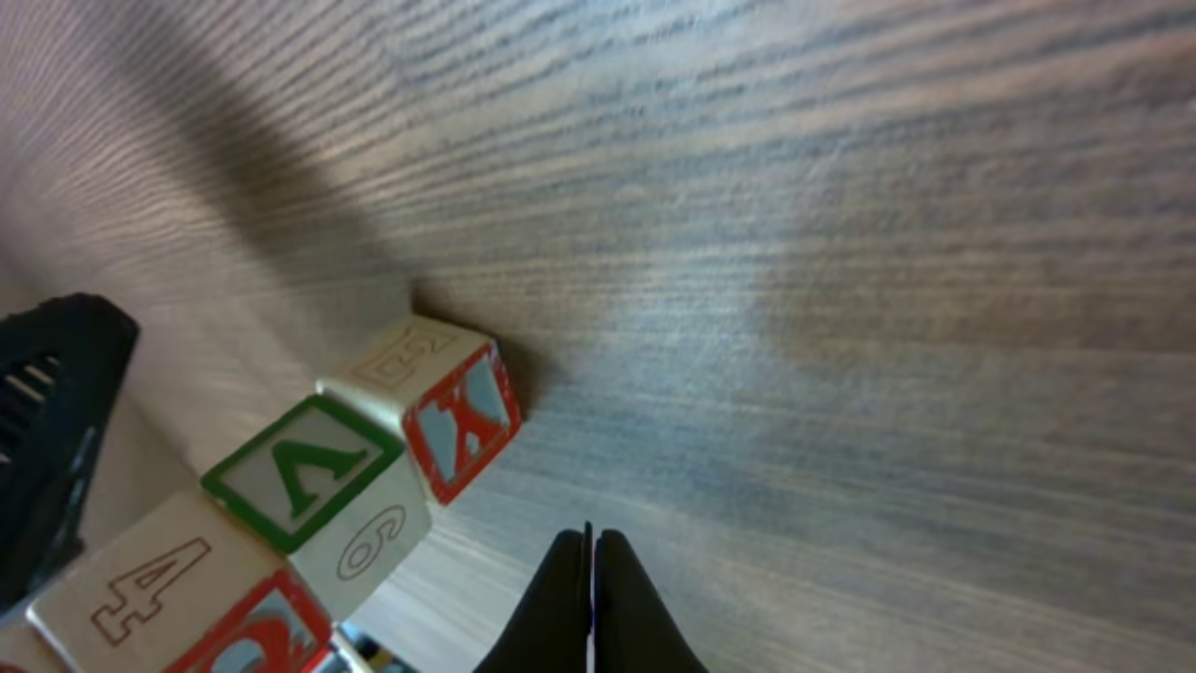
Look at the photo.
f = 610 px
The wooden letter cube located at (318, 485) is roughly 1.5 inches across.
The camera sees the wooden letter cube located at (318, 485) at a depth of 4.6 inches.
